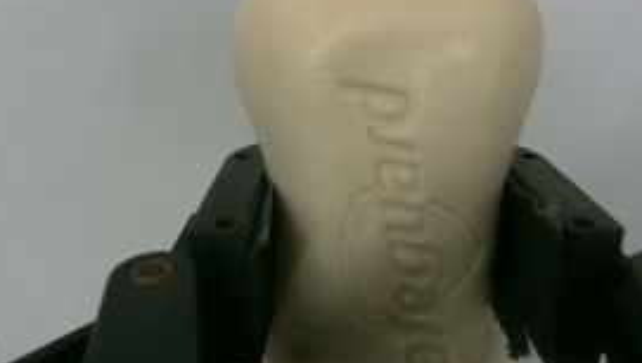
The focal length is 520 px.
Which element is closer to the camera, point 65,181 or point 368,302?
point 368,302

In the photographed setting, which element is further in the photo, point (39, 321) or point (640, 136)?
point (39, 321)

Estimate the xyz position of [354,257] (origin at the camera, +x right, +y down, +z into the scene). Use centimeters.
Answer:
(0.5, 1.2, 8.3)

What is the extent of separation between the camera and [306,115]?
0.078 meters

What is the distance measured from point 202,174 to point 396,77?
10.9 centimetres

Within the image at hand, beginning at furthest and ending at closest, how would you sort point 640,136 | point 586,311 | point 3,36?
1. point 3,36
2. point 640,136
3. point 586,311

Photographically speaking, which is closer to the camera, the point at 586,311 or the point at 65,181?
the point at 586,311

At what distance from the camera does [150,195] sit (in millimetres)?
174

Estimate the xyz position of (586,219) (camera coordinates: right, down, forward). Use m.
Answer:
(0.038, 0.005, 0.073)

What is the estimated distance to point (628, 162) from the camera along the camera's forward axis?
5.97 inches

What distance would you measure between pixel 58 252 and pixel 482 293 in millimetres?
150

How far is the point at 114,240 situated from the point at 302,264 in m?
0.113

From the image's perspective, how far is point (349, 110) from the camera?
7.6 cm

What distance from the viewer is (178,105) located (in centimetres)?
16.8

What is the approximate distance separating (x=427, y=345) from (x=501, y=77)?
0.146 ft

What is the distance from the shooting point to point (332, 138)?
3.08 inches

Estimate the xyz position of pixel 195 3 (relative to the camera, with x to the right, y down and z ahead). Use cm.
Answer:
(-4.0, -5.7, 16.3)

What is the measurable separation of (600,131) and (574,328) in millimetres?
98

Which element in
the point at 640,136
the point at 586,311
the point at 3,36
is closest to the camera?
the point at 586,311

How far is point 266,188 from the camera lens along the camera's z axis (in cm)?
9.1

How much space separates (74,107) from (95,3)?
3.5cm

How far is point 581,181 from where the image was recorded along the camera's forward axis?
15.4 centimetres

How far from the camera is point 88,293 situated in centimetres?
18.2
